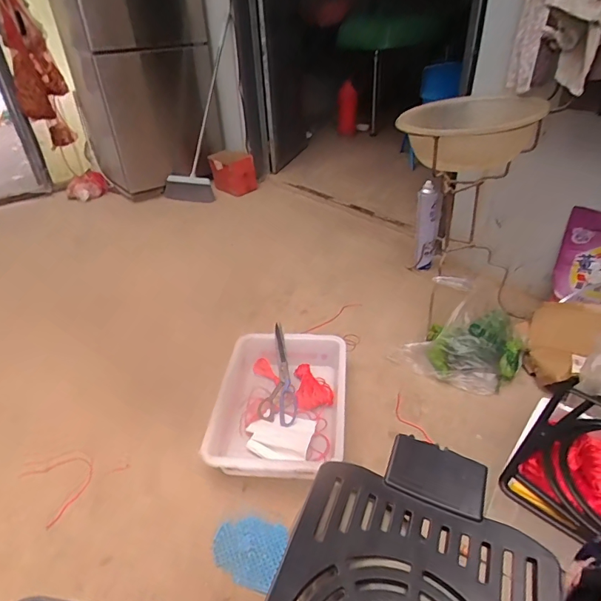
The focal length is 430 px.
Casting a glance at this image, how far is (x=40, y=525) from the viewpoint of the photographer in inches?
34.40

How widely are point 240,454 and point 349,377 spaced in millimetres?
344

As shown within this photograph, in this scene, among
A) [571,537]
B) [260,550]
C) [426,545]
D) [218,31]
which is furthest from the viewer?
[218,31]

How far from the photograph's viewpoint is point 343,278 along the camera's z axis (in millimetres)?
1552

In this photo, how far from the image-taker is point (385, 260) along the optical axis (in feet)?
5.638

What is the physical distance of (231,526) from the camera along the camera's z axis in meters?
0.872

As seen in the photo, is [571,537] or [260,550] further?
[260,550]

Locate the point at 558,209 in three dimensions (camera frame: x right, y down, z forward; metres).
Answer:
(0.774, -0.272, 1.281)

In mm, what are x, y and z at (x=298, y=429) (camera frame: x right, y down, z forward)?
(-5, 319, 1056)

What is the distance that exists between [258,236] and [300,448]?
4.577 ft

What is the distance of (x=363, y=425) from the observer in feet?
3.336

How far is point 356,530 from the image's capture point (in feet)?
1.355

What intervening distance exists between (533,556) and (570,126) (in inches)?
40.37

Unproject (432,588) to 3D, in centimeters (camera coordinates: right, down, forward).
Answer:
(11.9, 25.9, 38.3)

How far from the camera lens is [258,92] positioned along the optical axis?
2439 millimetres

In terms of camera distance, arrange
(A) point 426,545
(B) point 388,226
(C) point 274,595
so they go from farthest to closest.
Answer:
1. (B) point 388,226
2. (A) point 426,545
3. (C) point 274,595

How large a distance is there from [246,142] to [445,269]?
4.864ft

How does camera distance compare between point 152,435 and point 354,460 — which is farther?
point 152,435

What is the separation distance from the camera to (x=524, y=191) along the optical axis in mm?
1235

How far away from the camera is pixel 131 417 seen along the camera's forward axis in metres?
1.134

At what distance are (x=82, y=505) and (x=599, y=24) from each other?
140.6cm

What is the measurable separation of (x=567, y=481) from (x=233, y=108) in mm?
2406
